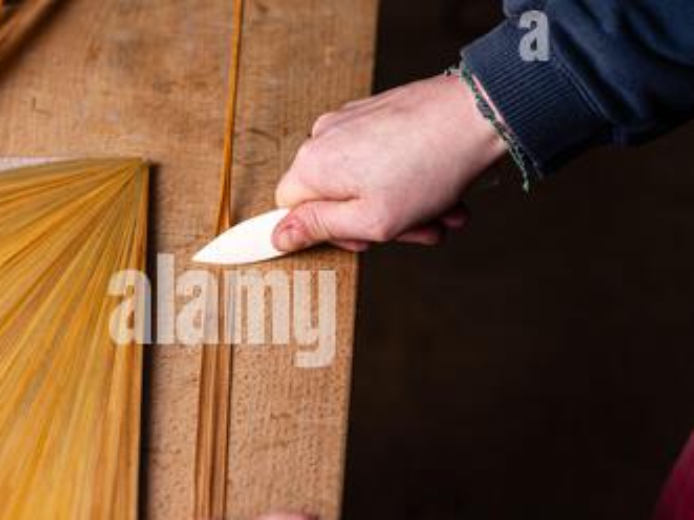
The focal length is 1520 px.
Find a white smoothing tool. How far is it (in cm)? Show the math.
Location: (244, 242)
Endpoints: (200, 263), (288, 210)
Size in pixels = sqrt((288 - 200)**2 + (263 - 210)**2) = 103 px
Real size ~ 6.5 cm
Distance = focal length * real size / size in pixels = 1520 * 6.5 / 103 = 95.9 cm
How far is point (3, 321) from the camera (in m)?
0.927
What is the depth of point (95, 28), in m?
1.102
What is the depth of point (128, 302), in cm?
94.0
